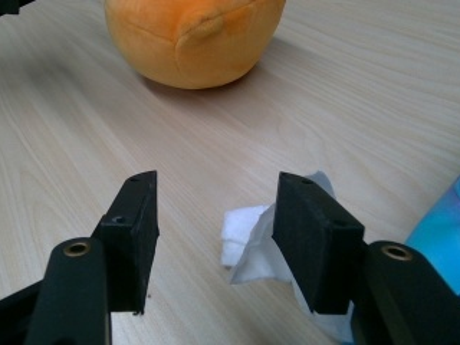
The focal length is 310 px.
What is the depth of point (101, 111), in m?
0.287
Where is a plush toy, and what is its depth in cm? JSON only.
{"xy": [191, 42], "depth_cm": 21.2}
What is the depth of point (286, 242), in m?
0.093
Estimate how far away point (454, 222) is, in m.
0.114
